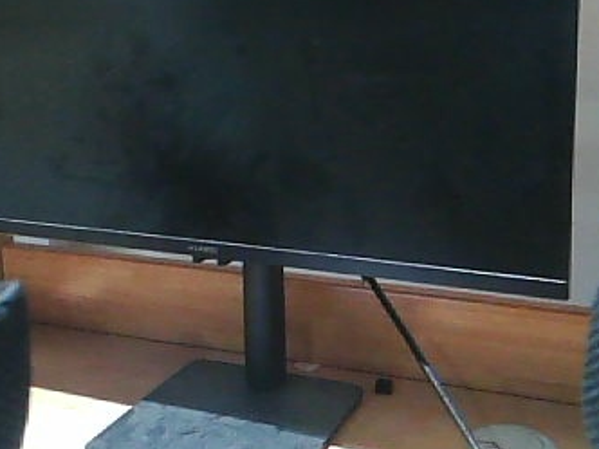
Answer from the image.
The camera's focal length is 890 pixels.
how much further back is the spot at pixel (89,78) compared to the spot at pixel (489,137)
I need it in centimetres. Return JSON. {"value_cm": 11.0}
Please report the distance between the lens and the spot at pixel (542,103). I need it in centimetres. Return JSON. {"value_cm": 58.5}
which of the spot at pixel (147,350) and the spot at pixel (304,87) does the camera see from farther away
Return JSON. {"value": "spot at pixel (147,350)"}
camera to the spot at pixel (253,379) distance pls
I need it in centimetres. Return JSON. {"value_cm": 81.8}
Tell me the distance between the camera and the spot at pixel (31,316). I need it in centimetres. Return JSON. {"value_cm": 98.8}
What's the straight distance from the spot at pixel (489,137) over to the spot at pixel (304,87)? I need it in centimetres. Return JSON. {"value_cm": 13.9}
